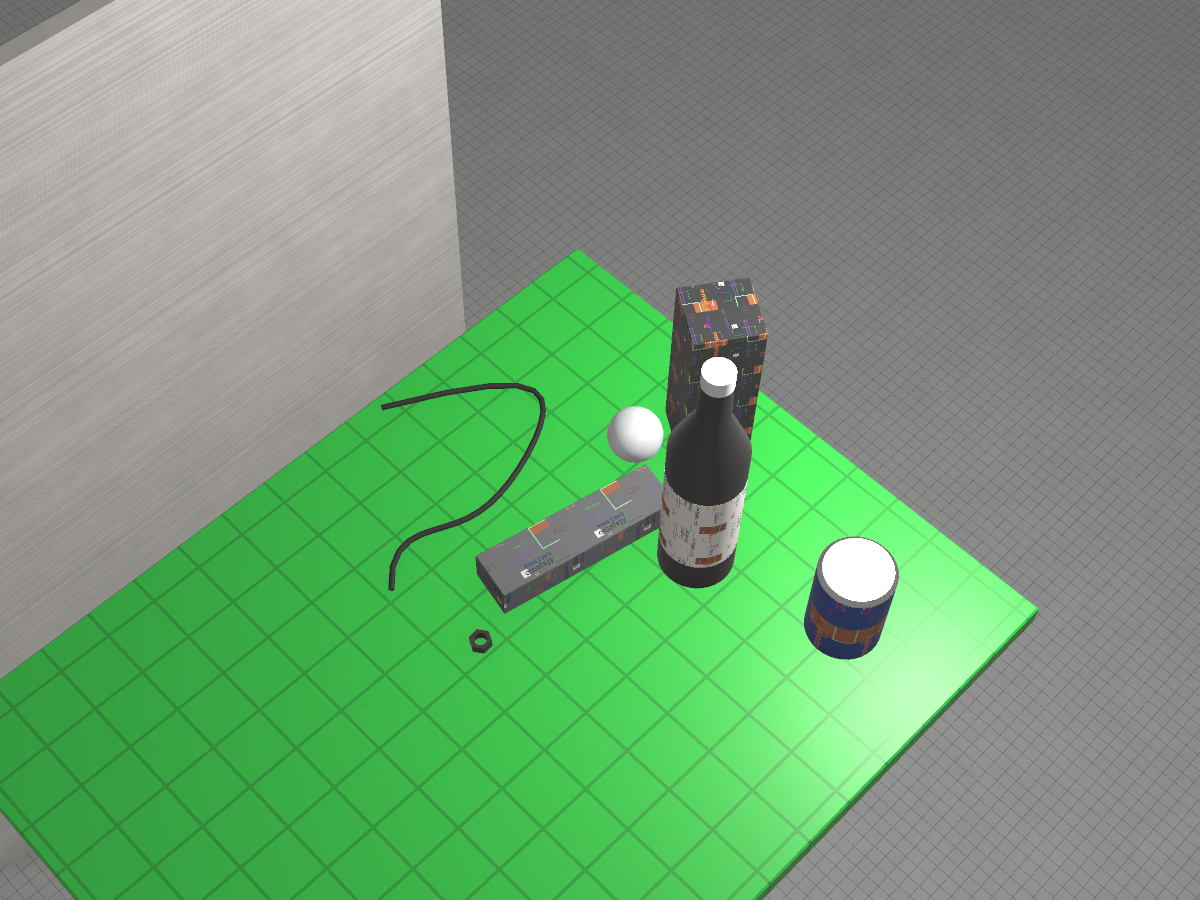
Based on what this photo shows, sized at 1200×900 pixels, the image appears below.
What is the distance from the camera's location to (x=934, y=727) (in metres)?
2.400

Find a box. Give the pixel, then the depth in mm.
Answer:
[571,539], 1637 mm

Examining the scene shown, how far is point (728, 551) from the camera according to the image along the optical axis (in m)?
1.614

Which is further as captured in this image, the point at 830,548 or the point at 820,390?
the point at 820,390

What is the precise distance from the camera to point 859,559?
60.83 inches

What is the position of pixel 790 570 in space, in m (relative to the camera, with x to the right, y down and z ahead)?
(0.186, 0.117, 1.664)

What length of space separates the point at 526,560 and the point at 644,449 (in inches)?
6.71

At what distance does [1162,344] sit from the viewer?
9.147 feet

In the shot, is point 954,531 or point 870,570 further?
point 954,531

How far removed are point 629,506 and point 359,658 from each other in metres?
0.296

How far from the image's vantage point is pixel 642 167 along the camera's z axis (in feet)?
9.792

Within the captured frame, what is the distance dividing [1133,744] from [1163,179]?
3.600ft

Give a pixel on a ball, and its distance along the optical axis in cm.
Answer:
(635, 434), 168.8 cm

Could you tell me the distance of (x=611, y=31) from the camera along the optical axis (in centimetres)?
317.4

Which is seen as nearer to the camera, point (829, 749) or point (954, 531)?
point (829, 749)

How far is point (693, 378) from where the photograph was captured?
1608 millimetres

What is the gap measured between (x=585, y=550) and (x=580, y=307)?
1.072 ft

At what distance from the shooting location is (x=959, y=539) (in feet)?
8.442

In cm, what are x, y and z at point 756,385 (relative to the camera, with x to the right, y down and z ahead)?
(15.0, -6.2, 163.9)
